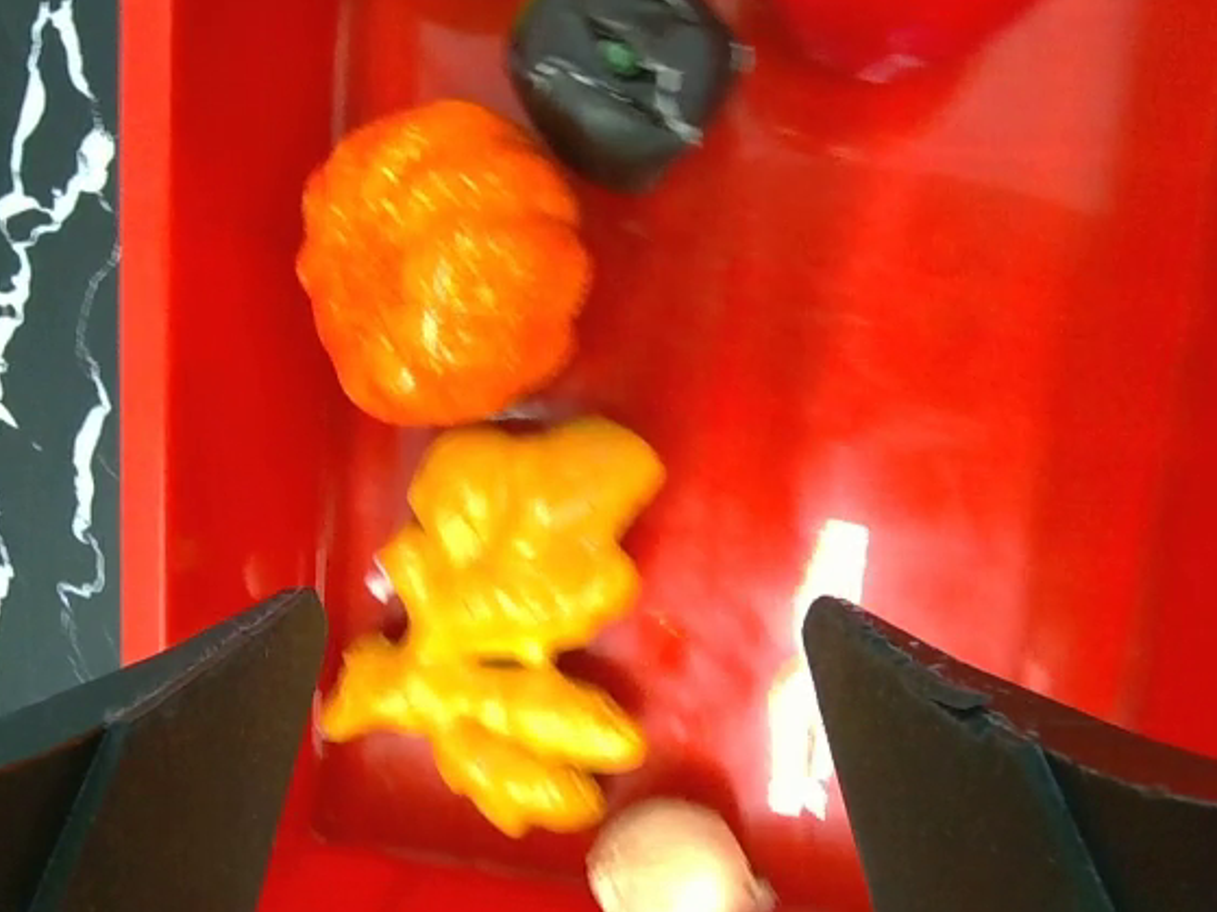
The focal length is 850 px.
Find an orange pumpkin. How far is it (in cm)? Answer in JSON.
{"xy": [445, 262], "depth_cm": 19.7}
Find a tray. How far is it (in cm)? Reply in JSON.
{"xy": [1009, 412], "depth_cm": 24.5}
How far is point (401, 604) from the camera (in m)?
0.279
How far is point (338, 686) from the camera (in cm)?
27.5
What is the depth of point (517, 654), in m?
0.257
